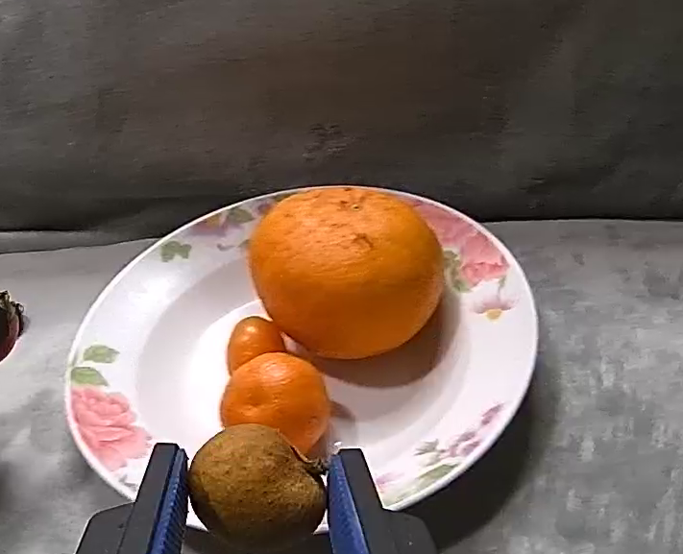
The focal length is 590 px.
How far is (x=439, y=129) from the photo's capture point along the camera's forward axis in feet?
0.912

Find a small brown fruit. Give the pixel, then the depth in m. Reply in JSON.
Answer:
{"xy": [258, 493], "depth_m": 0.116}

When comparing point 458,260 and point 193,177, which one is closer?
point 458,260

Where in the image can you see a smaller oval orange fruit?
(254, 343)

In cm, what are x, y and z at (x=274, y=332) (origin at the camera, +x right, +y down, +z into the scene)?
(-2.5, 2.1, 22.4)

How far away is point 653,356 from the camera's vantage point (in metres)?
0.216

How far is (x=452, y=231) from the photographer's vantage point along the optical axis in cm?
25.3

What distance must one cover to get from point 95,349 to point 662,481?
224 mm

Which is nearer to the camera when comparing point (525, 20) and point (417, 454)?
point (417, 454)

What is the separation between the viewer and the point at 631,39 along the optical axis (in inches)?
9.12

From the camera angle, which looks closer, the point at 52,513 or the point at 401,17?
the point at 52,513

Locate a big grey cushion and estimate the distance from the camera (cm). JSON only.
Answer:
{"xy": [343, 26], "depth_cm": 24.8}

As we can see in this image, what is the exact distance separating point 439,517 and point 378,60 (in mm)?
193

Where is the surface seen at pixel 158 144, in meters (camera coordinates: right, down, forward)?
(-0.093, -0.070, 0.291)

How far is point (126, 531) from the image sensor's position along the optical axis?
84mm

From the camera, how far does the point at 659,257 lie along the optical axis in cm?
25.9

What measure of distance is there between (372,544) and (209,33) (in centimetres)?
23.5

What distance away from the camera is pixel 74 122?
28.4cm

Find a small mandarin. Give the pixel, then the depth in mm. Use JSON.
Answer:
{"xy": [276, 402], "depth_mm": 185}

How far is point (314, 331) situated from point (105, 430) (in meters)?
0.083

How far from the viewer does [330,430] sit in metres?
0.211
